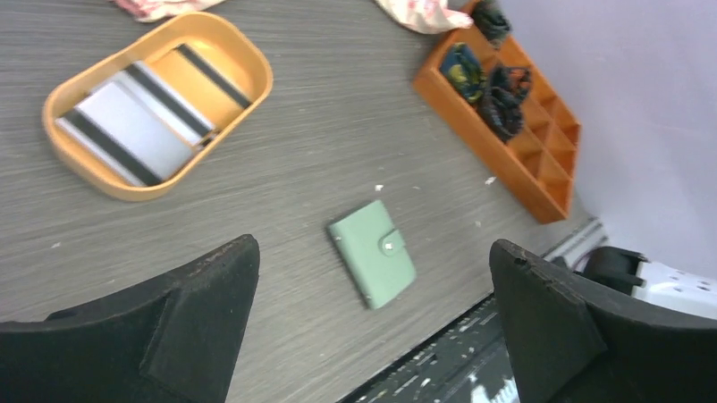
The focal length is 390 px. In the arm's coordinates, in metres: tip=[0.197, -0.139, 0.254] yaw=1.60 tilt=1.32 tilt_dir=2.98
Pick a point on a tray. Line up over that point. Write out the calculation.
Tray: pixel (198, 29)
Going straight down, the gripper lands at: (209, 299)
Gap right in the picture ≈ -0.057 m
Gap up in the picture ≈ 0.245 m
Picture right, in the arm's axes = (cos(yaw), sin(yaw)) = (cos(1.60), sin(1.60)) = (-0.029, 1.000)
Picture up, in the arm's axes = (-sin(yaw), cos(yaw)) = (-1.000, -0.029)
Move = gap right × picture right + gap up × picture up = -0.057 × (-0.029, 1.000) + 0.245 × (-1.000, -0.029) = (-0.243, -0.064) m
Goal = tip + move = (0.197, -0.139) + (-0.243, -0.064) = (-0.046, -0.203) m
Distance to move = √((-0.243)² + (-0.064)²) = 0.251 m
Lined up already (within 0.02 m)? 0.251 ≥ 0.02, so no
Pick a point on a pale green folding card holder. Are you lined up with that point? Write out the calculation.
Pale green folding card holder: pixel (364, 233)
Going straight down, the gripper lands at: (209, 299)
Gap right in the picture ≈ 0.145 m
Gap up in the picture ≈ 0.079 m
Picture right, in the arm's axes = (cos(yaw), sin(yaw)) = (cos(1.60), sin(1.60)) = (-0.029, 1.000)
Picture up, in the arm's axes = (-sin(yaw), cos(yaw)) = (-1.000, -0.029)
Move = gap right × picture right + gap up × picture up = 0.145 × (-0.029, 1.000) + 0.079 × (-1.000, -0.029) = (-0.083, 0.143) m
Goal = tip + move = (0.197, -0.139) + (-0.083, 0.143) = (0.114, 0.004) m
Distance to move = √((-0.083)² + 0.143²) = 0.165 m
Lined up (within 0.02 m)? 0.165 ≥ 0.02, so no
